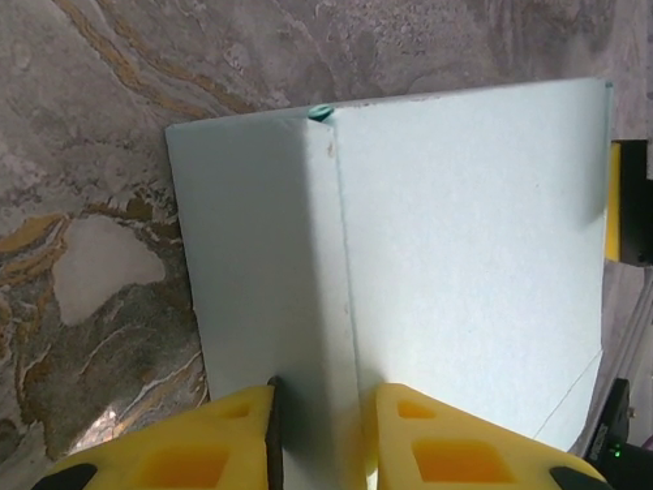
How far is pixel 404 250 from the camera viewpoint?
9.4 cm

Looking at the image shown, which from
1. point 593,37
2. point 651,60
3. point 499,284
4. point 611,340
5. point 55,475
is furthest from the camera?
point 651,60

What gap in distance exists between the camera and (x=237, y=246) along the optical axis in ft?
0.30

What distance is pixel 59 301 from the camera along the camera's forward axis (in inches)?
3.42

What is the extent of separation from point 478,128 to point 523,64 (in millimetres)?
163

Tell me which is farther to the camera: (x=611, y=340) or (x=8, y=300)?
(x=611, y=340)

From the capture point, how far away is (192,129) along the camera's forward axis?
0.09m

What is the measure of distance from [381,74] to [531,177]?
0.179ft

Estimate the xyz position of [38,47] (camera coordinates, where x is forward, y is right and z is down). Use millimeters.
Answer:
(80, -47, -32)

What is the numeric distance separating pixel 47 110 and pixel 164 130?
0.02 meters

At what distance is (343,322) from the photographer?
0.271 feet

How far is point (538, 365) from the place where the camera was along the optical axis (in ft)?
0.51

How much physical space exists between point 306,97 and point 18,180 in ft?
0.24

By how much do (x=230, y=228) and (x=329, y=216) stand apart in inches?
0.86

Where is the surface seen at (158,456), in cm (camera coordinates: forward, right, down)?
(6.9, -2.3, 2.8)

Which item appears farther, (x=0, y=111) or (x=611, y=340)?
(x=611, y=340)

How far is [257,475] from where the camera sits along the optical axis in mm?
63

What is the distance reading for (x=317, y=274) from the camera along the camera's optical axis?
0.08 m

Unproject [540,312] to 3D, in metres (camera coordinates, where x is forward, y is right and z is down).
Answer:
(0.151, 0.062, 0.020)

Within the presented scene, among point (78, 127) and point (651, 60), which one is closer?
point (78, 127)

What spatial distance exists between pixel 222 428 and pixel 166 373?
36 millimetres

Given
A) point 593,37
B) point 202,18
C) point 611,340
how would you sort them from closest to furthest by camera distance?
point 202,18 < point 593,37 < point 611,340

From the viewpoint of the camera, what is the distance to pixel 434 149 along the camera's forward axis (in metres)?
0.10
